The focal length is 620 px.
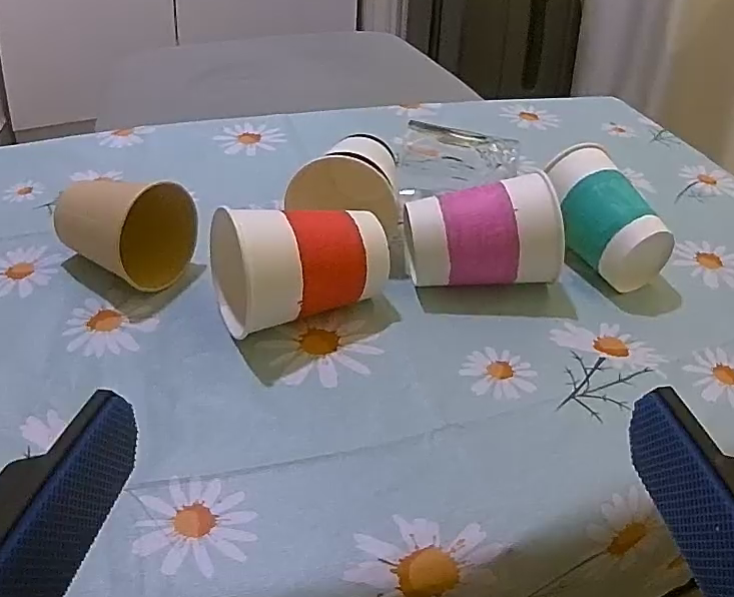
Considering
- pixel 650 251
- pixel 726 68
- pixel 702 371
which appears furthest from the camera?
pixel 726 68

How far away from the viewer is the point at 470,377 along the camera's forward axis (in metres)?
0.332

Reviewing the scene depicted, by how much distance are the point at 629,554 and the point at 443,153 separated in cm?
30.5

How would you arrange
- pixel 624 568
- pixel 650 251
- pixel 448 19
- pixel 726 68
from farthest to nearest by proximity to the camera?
pixel 448 19 > pixel 726 68 > pixel 650 251 > pixel 624 568

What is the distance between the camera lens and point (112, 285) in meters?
0.384

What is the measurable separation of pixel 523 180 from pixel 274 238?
161 millimetres

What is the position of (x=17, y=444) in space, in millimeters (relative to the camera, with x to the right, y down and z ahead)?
(-179, 79, 276)

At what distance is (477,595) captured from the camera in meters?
0.250

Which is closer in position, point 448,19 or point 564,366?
point 564,366

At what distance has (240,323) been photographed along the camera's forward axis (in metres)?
0.329

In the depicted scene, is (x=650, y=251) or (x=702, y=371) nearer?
(x=702, y=371)

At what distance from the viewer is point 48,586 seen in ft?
0.251

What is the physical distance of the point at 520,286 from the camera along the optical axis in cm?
40.0

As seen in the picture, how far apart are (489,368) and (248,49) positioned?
0.772 metres

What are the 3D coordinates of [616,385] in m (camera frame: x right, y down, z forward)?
(0.139, 0.051, 0.326)

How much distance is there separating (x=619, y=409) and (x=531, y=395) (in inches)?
1.95

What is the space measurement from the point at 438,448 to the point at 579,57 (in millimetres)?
1184

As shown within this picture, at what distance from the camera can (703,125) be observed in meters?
1.039

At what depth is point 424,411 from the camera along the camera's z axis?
0.313 m

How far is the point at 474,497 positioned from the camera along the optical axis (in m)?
0.270

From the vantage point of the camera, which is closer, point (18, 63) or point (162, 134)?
point (162, 134)

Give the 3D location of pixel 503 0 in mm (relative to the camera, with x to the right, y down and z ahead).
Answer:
(281, -609, 1147)

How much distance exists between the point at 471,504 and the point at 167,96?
676 millimetres
